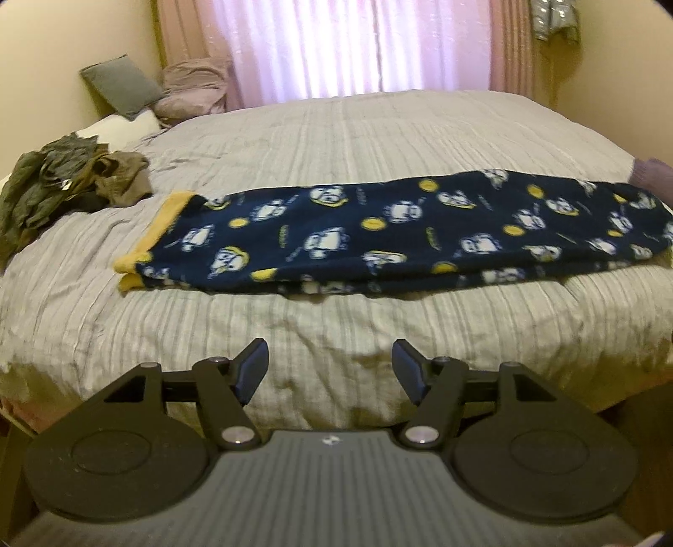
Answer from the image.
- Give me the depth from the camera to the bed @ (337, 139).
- Maybe 82.0cm.
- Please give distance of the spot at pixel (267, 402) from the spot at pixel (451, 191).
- Around 38.3cm.
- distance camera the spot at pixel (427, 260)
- About 31.7cm from the camera.
